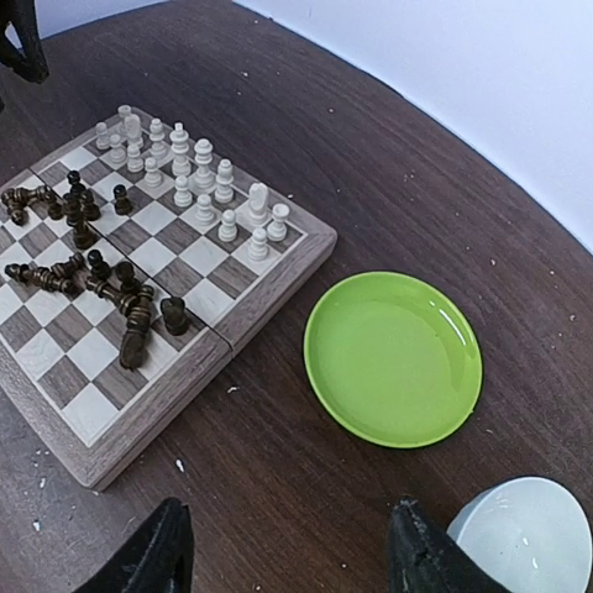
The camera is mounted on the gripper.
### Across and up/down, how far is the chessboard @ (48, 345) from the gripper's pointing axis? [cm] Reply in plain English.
Move the gripper 17.4 cm left and 5.9 cm down.

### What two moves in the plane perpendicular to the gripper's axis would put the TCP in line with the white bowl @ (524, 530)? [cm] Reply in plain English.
The alignment correction needed for the white bowl @ (524, 530) in gripper coordinates is 16.9 cm right and 15.8 cm down.

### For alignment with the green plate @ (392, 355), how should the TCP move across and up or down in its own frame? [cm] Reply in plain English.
It's 8.7 cm right and 9.1 cm down.

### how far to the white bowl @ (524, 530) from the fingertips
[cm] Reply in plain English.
The white bowl is 24.5 cm away.

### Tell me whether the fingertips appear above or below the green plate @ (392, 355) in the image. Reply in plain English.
In the image, the fingertips are below the green plate @ (392, 355).

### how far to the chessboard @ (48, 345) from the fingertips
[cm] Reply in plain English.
The chessboard is 25.3 cm away.

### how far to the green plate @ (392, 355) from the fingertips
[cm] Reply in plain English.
The green plate is 25.2 cm away.

